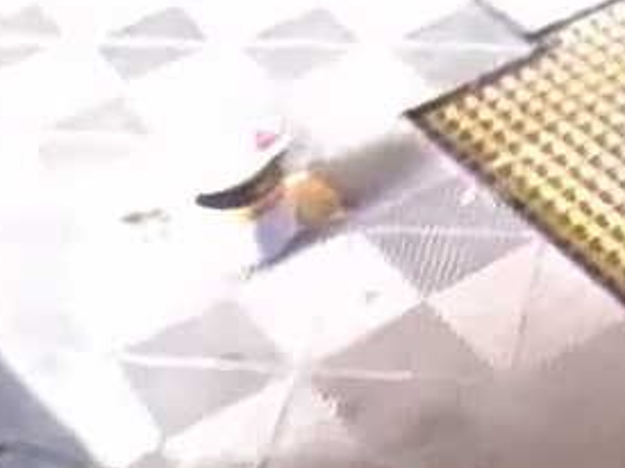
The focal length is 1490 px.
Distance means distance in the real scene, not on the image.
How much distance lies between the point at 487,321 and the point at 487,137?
0.32 meters

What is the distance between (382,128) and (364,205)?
0.28 metres

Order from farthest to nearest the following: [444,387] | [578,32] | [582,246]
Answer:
[578,32] → [582,246] → [444,387]

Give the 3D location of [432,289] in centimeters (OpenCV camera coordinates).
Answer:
(15.9, 7.3, 196.5)

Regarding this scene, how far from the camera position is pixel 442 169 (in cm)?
197.4

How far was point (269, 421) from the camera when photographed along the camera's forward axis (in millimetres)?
1784

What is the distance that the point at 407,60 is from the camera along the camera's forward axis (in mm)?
2237

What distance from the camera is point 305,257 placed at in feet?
6.49

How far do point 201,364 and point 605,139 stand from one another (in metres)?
0.64

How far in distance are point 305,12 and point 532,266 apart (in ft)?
2.03

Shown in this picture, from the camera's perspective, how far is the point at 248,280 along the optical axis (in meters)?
1.95

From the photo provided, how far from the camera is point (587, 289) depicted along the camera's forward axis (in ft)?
6.09

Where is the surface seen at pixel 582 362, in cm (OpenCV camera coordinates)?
(31.9, 15.2, 175.1)

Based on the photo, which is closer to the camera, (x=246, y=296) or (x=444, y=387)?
(x=444, y=387)

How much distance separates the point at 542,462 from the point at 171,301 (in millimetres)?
621

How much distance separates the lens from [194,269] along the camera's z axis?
2.05 meters

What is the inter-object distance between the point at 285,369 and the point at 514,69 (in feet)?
2.01

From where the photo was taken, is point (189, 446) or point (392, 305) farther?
point (392, 305)

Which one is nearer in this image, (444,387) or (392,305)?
(444,387)

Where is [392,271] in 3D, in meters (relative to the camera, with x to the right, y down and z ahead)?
(0.106, 0.050, 1.979)

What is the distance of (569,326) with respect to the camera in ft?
5.91

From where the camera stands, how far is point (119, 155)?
2.01 metres

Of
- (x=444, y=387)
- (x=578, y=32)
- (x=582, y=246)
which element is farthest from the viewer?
(x=578, y=32)
